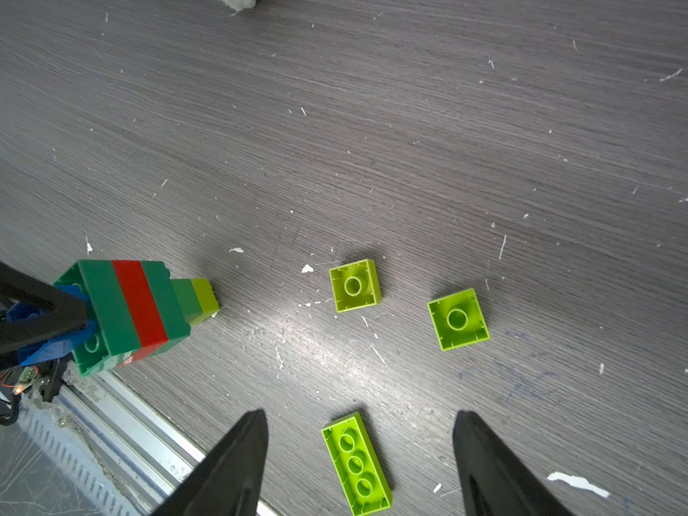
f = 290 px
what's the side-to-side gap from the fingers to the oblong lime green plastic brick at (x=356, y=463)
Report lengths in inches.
left 0.3 inches
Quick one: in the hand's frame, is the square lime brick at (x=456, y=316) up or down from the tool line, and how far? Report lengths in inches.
down 1.2 inches
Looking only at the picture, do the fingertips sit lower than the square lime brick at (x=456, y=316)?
yes
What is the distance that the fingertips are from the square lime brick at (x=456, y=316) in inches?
4.6 inches
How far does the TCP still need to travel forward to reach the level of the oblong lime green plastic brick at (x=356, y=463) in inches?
2.9 inches
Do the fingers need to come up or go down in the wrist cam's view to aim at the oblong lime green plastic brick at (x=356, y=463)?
down
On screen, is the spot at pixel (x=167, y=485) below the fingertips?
yes
